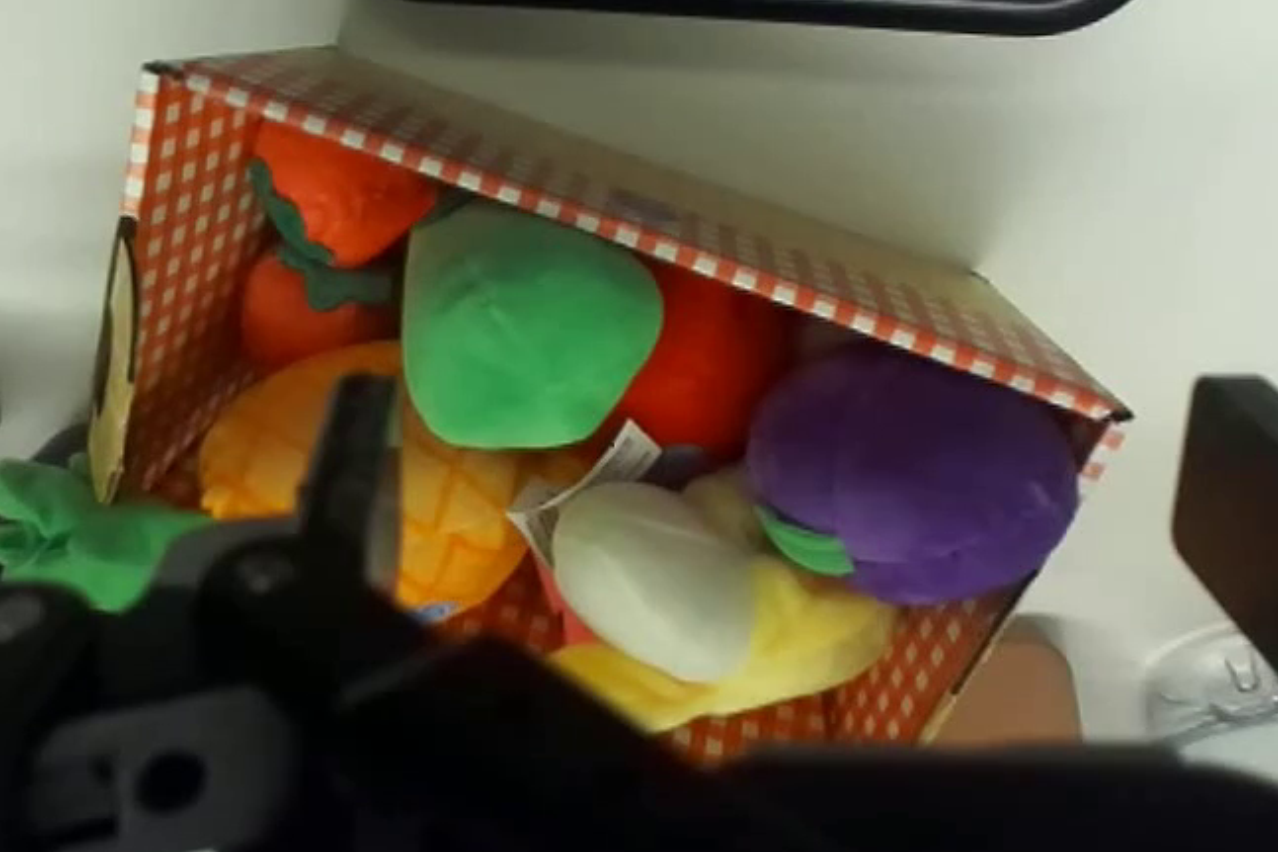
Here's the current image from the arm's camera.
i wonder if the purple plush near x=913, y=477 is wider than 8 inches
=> No
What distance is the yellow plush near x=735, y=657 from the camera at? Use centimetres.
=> 38.6 centimetres from the camera.
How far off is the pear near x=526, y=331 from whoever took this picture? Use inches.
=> 14.0 inches from the camera.
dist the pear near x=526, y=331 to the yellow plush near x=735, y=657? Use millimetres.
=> Somewhere around 110 millimetres.
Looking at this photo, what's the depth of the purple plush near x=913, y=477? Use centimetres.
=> About 36.1 centimetres from the camera.
